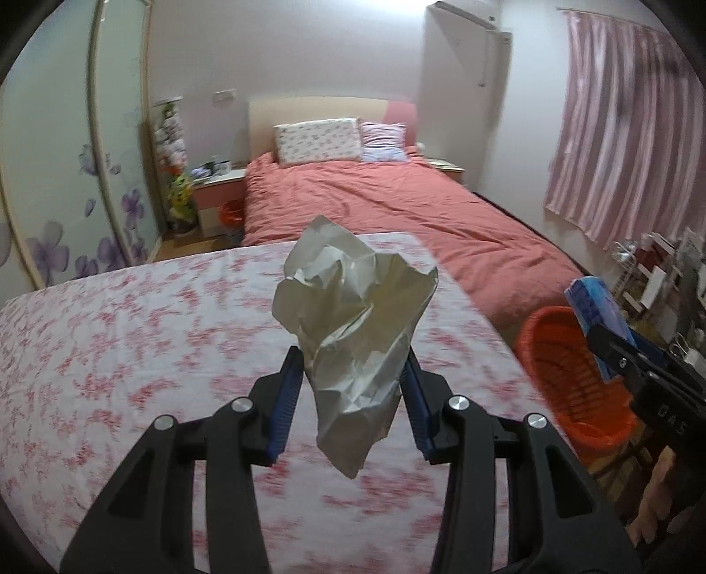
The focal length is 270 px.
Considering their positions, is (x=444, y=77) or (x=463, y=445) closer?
(x=463, y=445)

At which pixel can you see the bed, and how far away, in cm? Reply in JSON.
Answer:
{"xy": [375, 199], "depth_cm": 141.4}

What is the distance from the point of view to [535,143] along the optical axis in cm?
204.6

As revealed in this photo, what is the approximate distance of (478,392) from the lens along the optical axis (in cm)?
26.6

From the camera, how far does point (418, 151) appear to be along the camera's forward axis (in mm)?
2290

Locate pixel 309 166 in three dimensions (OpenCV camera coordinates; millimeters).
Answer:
(-306, -879, 1816)

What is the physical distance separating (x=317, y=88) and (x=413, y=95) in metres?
0.937

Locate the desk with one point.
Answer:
(110, 331)

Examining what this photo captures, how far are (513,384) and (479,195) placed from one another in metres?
3.317

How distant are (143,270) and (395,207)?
3.910 ft

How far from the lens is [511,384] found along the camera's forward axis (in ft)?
0.892

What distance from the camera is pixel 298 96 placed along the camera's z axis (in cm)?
178.0

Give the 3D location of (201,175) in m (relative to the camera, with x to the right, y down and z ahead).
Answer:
(-1.155, -0.862, 1.729)

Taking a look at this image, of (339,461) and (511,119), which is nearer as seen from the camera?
(339,461)

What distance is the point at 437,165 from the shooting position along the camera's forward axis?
2.293 m

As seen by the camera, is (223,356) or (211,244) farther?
(211,244)

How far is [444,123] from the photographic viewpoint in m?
2.345

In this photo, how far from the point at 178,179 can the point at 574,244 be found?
11.598 feet

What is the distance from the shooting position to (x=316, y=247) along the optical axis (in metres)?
0.132
